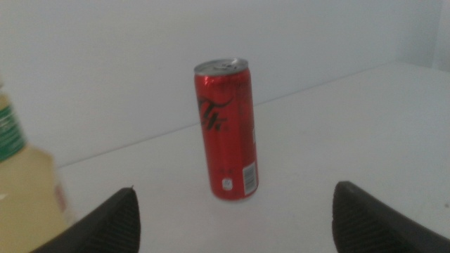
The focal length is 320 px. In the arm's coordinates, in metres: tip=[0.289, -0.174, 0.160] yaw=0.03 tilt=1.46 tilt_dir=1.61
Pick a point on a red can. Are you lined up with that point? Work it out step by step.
Red can: at (222, 74)
Spot straight below the gripper: below the image
Error right in the image ≈ -0.006 m
Error up in the image ≈ 0.165 m
Image right, in the arm's axes = (cos(yaw), sin(yaw)) = (cos(0.03), sin(0.03)) = (1.000, 0.030)
Image up, in the arm's axes = (-sin(yaw), cos(yaw)) = (-0.030, 1.000)
Move = error right * image right + error up * image up = -0.006 * (1.000, 0.030) + 0.165 * (-0.030, 1.000) = (-0.011, 0.165) m
New position = tip + move = (0.289, -0.174) + (-0.011, 0.165) = (0.278, -0.009) m
Distance to move = sqrt((-0.011)^2 + 0.165^2) = 0.165 m
Lined up (within 0.02 m)? 0.165 >= 0.02, so no
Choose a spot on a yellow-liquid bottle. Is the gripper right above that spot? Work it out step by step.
Yellow-liquid bottle: at (33, 204)
Spot straight below the gripper: below the image
Error right in the image ≈ -0.122 m
Error up in the image ≈ 0.059 m
Image right, in the arm's axes = (cos(yaw), sin(yaw)) = (cos(0.03), sin(0.03)) = (1.000, 0.030)
Image up, in the arm's axes = (-sin(yaw), cos(yaw)) = (-0.030, 1.000)
Move = error right * image right + error up * image up = -0.122 * (1.000, 0.030) + 0.059 * (-0.030, 1.000) = (-0.124, 0.055) m
New position = tip + move = (0.289, -0.174) + (-0.124, 0.055) = (0.165, -0.119) m
Distance to move = sqrt((-0.124)^2 + 0.055^2) = 0.136 m
Lined up (within 0.02 m)? 0.136 >= 0.02, so no
